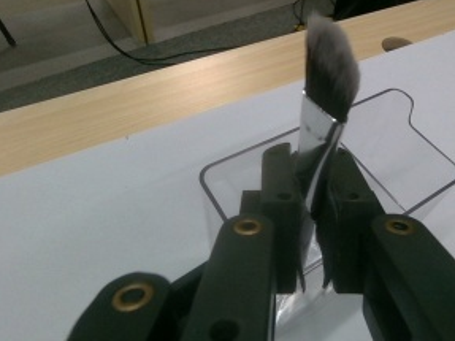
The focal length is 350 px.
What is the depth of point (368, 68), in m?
0.377
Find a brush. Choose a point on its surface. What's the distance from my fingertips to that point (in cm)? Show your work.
Where the fingertips would meet: at (301, 173), depth ≈ 11.4 cm
Brush: at (333, 73), depth ≈ 7.5 cm
Forward = object depth − fingertip depth = 7.5 − 11.4 = -3.9 cm
Right of the fingertips ≈ 0.4 cm
Down from the fingertips ≈ -2.4 cm
Distance = √(forward² + right² + down²) = √((-3.9)² + 0.4² + (-2.4)²) = 4.6 cm
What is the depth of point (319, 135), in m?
0.081
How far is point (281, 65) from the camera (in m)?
0.401
